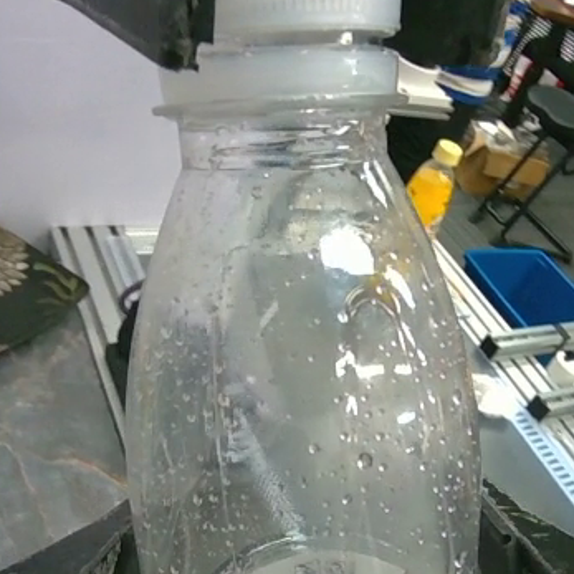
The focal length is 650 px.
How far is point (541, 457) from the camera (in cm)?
78.8
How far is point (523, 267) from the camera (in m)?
1.912
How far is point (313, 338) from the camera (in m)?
0.082
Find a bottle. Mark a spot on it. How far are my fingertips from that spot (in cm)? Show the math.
Where the fingertips would meet: at (321, 465), depth ≈ 14.9 cm
Bottle: at (306, 465), depth ≈ 8.3 cm
Ahead = object depth − fingertip depth = 8.3 − 14.9 = -6.6 cm
Right of the fingertips ≈ -0.1 cm
Down from the fingertips ≈ -0.8 cm
Distance = √(ahead² + right² + down²) = √((-6.6)² + (-0.1)² + (-0.8)²) = 6.6 cm
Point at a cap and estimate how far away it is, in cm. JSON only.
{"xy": [250, 10], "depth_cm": 7.3}
